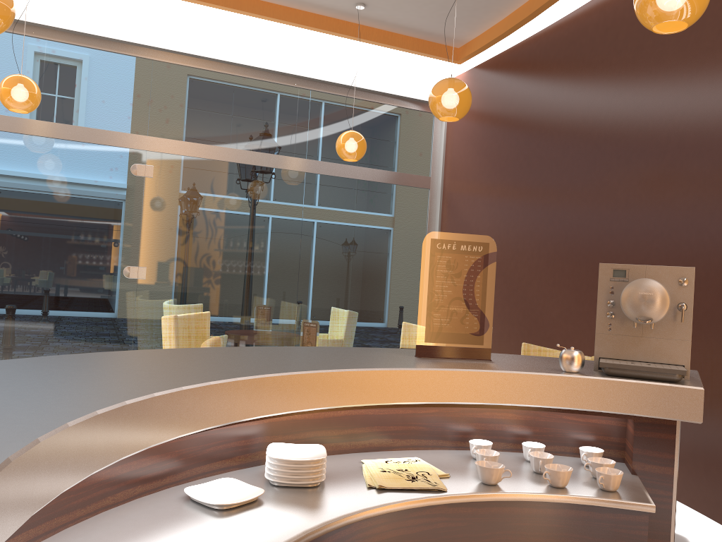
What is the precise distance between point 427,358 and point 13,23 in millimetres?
5576

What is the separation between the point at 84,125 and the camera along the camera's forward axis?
19.4 ft

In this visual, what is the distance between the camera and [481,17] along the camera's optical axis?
610 cm

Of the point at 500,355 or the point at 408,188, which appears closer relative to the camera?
the point at 500,355

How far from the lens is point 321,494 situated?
4.89 feet

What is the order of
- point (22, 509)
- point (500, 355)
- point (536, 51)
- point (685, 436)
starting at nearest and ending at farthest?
point (22, 509) → point (500, 355) → point (685, 436) → point (536, 51)

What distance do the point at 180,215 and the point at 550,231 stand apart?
3.57m

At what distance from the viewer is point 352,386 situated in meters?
1.65

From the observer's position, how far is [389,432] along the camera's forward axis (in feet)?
6.30

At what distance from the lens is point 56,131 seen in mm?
5811

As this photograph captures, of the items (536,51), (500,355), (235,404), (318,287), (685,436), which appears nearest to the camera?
(235,404)

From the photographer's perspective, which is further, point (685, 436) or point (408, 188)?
point (408, 188)

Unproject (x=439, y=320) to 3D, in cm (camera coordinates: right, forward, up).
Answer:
(26, 206, -16)

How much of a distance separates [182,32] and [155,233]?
2003 mm

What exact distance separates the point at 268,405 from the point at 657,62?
412cm

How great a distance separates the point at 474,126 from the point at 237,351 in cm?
550

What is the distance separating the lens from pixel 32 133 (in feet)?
18.8

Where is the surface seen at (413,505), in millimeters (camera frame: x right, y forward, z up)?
(125, 1489, -558)

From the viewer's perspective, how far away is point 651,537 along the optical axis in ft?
5.94

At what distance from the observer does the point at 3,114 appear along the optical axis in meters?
5.65

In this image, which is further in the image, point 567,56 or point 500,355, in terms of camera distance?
point 567,56

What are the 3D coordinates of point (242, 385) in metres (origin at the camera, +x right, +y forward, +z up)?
(-0.26, 1.40, -0.26)

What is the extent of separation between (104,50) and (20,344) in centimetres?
287
